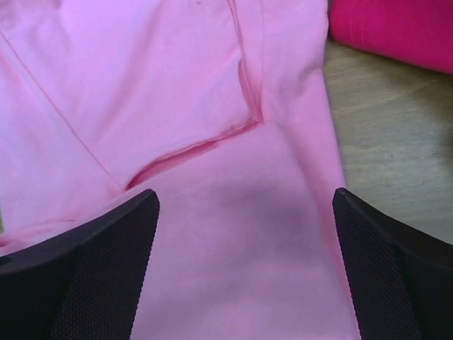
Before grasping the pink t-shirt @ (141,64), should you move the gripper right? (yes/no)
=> no
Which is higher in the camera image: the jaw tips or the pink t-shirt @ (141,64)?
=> the pink t-shirt @ (141,64)
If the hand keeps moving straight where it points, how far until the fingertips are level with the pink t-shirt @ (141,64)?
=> 127 millimetres
